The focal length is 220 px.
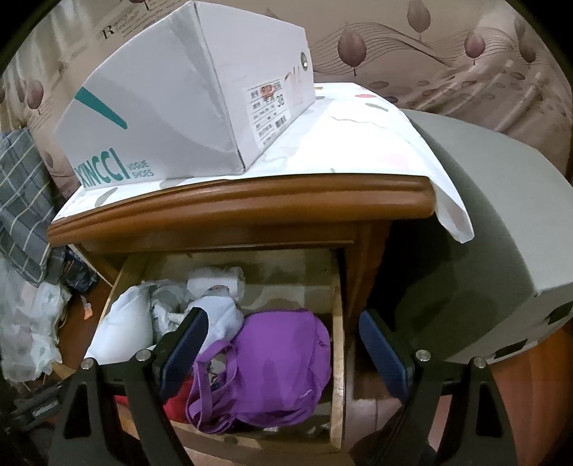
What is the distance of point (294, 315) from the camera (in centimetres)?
19.4

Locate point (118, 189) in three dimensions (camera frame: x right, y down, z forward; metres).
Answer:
(-0.156, -0.055, 0.161)

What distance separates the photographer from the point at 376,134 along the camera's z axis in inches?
5.58

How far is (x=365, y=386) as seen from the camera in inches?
15.45

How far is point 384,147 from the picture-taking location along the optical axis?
12.6 cm

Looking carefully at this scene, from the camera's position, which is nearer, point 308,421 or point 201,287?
point 308,421

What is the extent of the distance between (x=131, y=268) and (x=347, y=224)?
1.218ft

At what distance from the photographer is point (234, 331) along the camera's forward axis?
0.632 feet

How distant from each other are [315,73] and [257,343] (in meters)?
0.49

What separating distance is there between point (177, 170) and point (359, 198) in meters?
0.12

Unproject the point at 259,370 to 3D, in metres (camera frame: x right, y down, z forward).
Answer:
(-0.020, 0.105, 0.167)

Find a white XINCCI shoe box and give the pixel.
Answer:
(186,108)

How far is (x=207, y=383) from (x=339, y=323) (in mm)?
138

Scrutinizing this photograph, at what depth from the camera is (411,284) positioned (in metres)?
0.31

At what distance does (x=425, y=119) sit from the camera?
26.7 cm

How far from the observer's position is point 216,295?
205 millimetres

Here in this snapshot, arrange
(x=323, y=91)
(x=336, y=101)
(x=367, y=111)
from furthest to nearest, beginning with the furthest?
(x=323, y=91), (x=336, y=101), (x=367, y=111)
